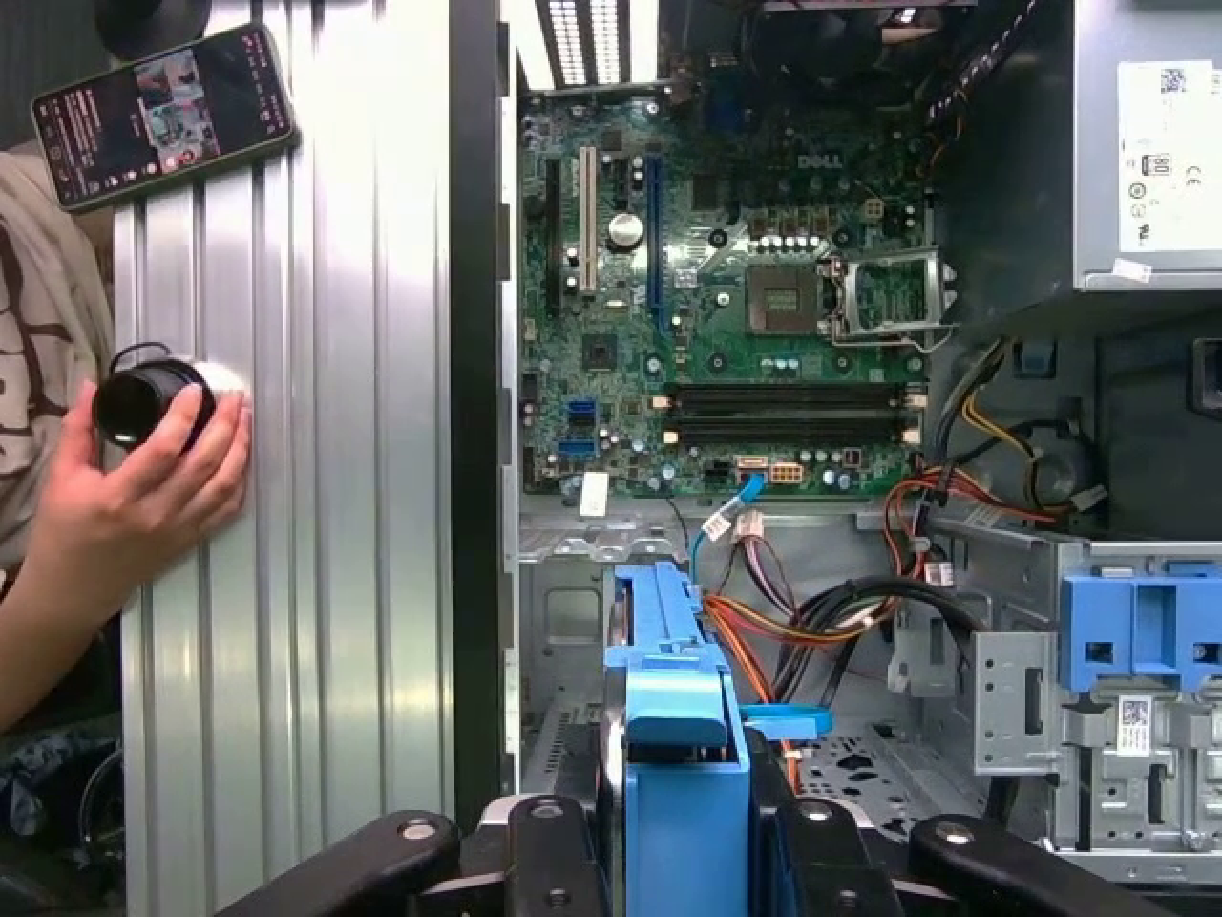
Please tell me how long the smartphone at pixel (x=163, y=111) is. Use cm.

close to 16.2 cm

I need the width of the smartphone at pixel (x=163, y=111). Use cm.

Best guess: 7.8 cm.

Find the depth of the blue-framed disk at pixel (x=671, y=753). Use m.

Depth: 0.129 m.

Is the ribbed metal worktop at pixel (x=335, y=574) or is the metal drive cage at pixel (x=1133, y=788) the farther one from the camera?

The ribbed metal worktop is the more distant one.

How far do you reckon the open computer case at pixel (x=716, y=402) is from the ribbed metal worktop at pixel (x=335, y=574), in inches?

About 10.5 in, straight-line.

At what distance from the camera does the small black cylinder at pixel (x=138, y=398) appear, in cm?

I'd say 44.1 cm.

